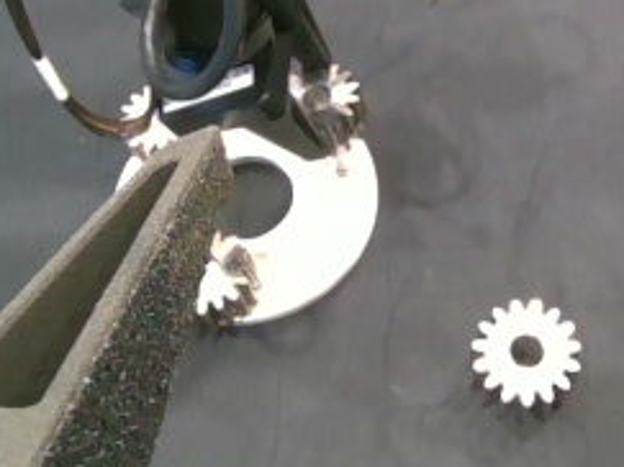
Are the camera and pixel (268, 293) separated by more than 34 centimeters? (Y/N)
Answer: Y
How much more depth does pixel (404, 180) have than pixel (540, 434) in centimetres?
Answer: 6.8 centimeters
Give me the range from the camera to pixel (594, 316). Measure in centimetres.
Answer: 40.2 centimeters
